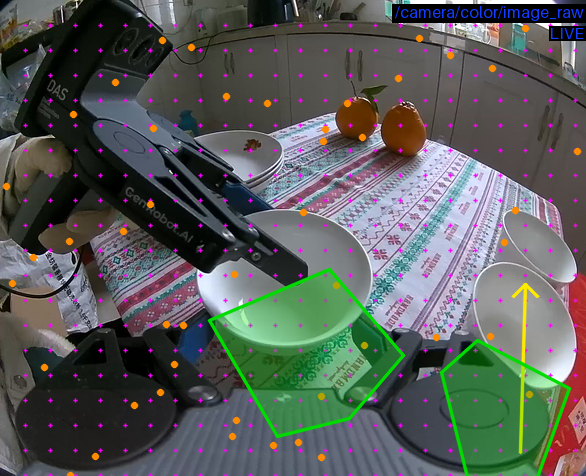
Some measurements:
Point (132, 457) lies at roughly 0.033 m from the camera.
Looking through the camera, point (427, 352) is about 0.083 m away.
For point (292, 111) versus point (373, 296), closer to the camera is point (373, 296).
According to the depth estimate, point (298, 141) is 0.467 m from the camera.
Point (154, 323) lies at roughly 0.205 m from the camera.
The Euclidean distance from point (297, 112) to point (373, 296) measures 1.318 m.
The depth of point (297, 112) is 1.296 m.
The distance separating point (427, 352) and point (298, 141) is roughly 0.451 m.
